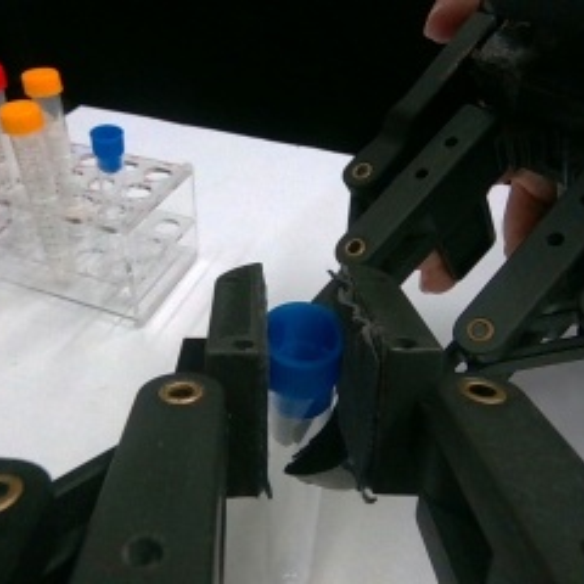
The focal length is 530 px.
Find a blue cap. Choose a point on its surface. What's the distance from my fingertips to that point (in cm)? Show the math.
Where the fingertips would meet: pixel (295, 327), depth ≈ 11.4 cm
Blue cap: pixel (305, 337), depth ≈ 9.8 cm
Ahead = object depth - fingertip depth = 9.8 - 11.4 = -1.6 cm
Right of the fingertips ≈ 0.1 cm
Down from the fingertips ≈ 0.1 cm
Straight-line distance = √(ahead² + right² + down²) = √((-1.6)² + 0.1² + 0.1²) = 1.6 cm
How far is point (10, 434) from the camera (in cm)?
26.3
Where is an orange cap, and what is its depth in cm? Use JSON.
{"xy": [40, 79], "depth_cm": 30.9}
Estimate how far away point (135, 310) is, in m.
0.316
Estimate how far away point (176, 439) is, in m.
0.063
